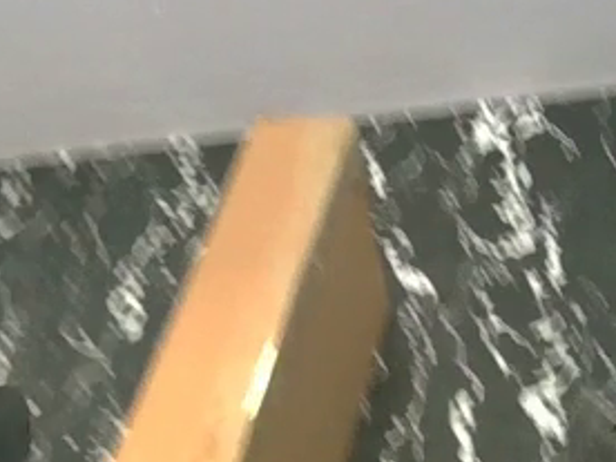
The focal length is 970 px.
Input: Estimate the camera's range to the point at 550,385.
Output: Roughly 62.4 cm.
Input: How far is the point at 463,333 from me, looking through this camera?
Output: About 66.3 cm.
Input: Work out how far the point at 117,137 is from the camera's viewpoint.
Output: That's 85.8 cm.
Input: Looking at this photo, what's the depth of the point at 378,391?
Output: The point at 378,391 sits about 64.6 cm away.
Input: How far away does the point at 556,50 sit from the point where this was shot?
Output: Depth: 76.6 cm.
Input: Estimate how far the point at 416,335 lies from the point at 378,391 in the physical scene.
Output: roughly 5.0 cm
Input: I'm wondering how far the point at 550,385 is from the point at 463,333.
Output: I get 7.1 cm.
